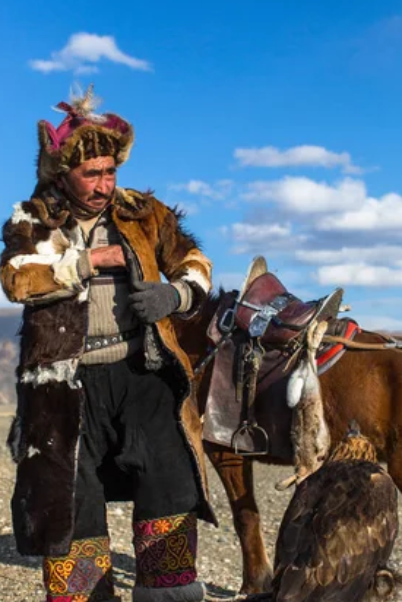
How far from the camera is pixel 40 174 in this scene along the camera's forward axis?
157 inches

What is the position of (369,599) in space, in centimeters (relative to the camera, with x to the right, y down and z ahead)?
(66, 118, 359)

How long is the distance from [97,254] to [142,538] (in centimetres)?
123

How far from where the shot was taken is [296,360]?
4959 mm

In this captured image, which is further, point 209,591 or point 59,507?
point 209,591

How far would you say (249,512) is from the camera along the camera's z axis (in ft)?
18.0

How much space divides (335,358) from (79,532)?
182 centimetres

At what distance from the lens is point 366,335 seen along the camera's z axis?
5.26 m

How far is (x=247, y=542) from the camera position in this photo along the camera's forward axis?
5.47m

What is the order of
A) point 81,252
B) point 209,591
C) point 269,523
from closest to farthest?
point 81,252 < point 209,591 < point 269,523

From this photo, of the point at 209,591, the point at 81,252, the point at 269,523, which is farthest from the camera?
the point at 269,523

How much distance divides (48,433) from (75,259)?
0.74m

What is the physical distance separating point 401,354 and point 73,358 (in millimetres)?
2049

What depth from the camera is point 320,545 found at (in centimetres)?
332

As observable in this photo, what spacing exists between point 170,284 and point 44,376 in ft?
2.12

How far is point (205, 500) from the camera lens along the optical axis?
13.1ft

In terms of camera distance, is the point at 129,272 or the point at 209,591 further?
the point at 209,591

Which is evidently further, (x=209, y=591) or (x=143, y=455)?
(x=209, y=591)

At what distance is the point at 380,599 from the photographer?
3.62 m

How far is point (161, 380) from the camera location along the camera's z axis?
3.98 metres

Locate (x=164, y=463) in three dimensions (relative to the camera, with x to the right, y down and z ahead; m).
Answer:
(-0.16, 0.70, 3.92)

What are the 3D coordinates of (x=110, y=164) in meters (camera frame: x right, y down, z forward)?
(-0.38, -0.58, 3.93)

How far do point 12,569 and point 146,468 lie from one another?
2909 millimetres
